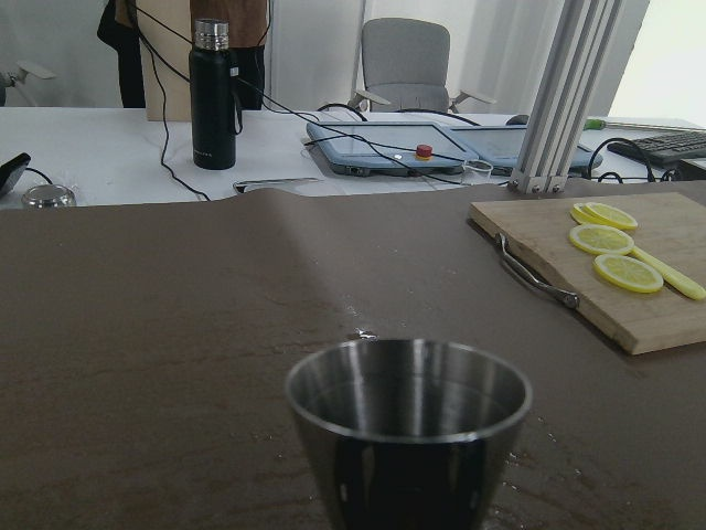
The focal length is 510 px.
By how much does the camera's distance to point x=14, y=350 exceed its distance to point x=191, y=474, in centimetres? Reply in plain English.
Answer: Approximately 5.8 centimeters.
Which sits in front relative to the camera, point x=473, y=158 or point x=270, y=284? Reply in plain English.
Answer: Point x=270, y=284 is in front.
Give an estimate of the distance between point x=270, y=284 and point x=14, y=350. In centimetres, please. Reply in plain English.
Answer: roughly 17.8 centimeters
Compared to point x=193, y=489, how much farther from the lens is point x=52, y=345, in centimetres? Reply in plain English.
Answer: Roughly 7.2 centimeters farther from the camera.
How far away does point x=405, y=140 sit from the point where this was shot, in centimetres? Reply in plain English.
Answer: 101.4 centimeters or so.
